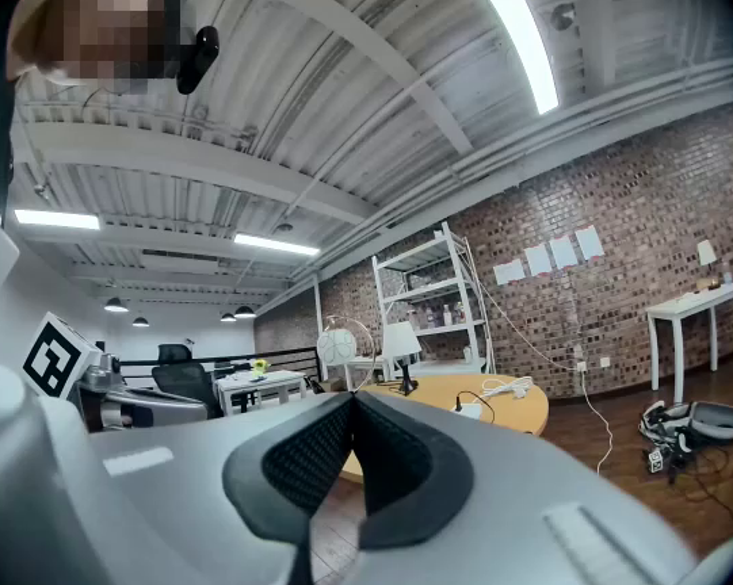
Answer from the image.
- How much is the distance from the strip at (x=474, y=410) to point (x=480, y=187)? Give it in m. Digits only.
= 2.28
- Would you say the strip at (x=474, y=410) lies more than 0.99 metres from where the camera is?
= No.
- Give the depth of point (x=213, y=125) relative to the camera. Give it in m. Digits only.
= 1.10
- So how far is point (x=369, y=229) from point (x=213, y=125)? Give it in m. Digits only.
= 2.05
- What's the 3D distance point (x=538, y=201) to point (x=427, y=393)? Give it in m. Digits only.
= 2.04
